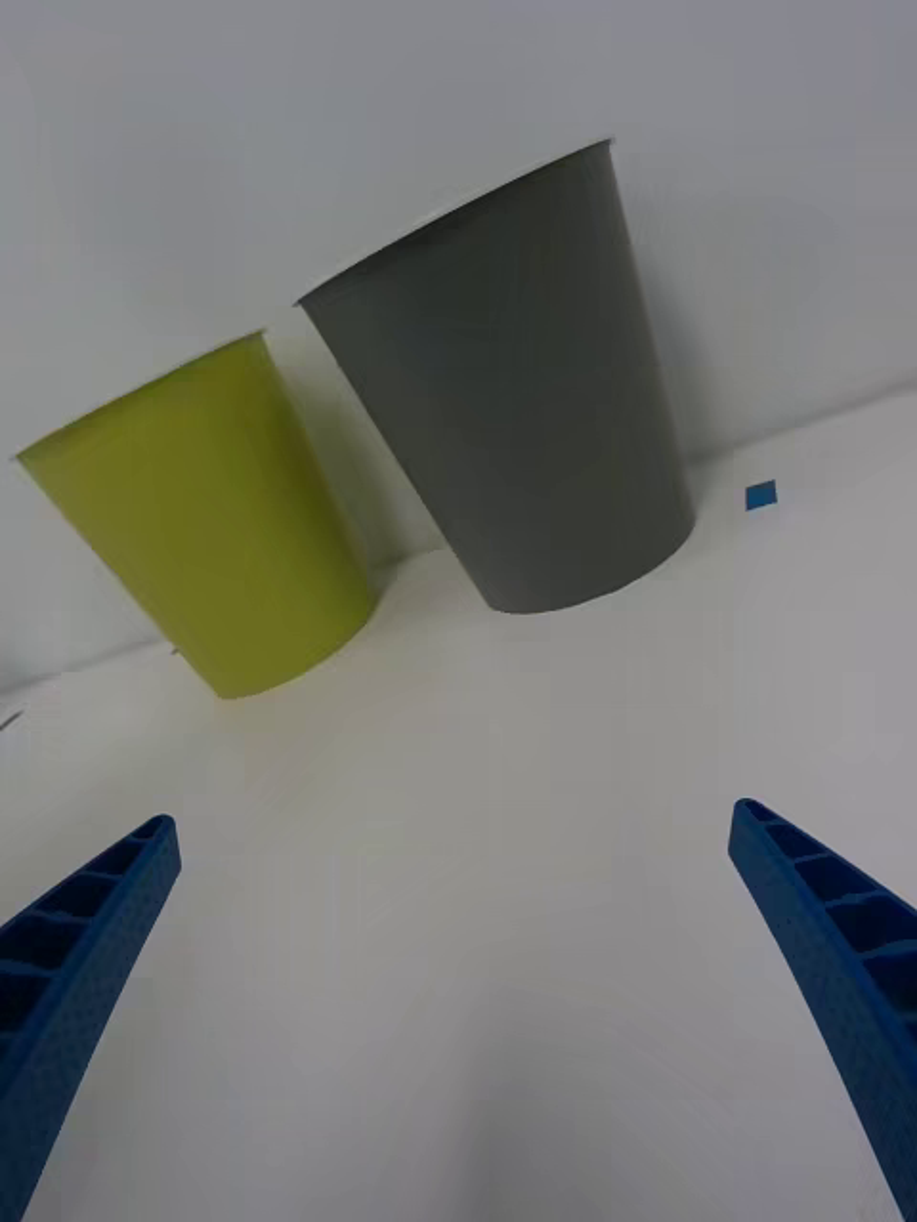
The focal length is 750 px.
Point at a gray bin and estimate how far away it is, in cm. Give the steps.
Pixel: (516, 367)
Edge pixels: (449, 215), (641, 576)
Size in the image = sqrt((641 - 449)**2 + (576 - 215)**2) = 409 px
Actual size ~ 23.0 cm
Distance from the camera = focal length * actual size / size in the image = 750 * 23.0 / 409 = 42.2 cm
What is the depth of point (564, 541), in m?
0.447
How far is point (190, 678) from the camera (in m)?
0.681
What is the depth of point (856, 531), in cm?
39.7
